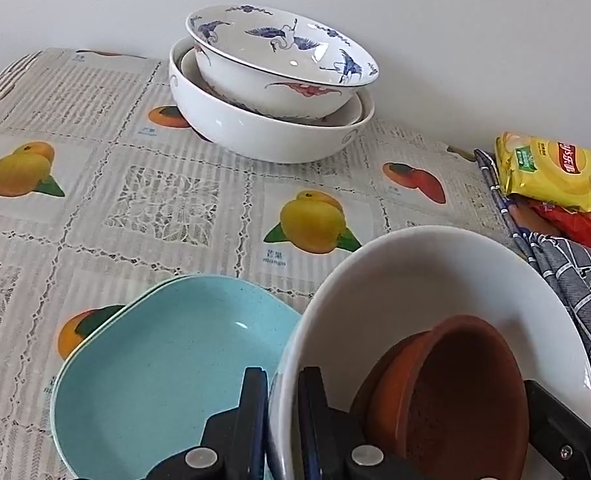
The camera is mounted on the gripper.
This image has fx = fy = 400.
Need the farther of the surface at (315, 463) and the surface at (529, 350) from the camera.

surface at (529, 350)

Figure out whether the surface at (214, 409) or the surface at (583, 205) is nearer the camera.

surface at (214, 409)

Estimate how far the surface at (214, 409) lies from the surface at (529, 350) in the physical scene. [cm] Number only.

15.9

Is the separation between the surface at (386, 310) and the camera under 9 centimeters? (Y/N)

N

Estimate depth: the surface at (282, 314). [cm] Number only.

21.9

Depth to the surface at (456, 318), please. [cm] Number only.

11.2

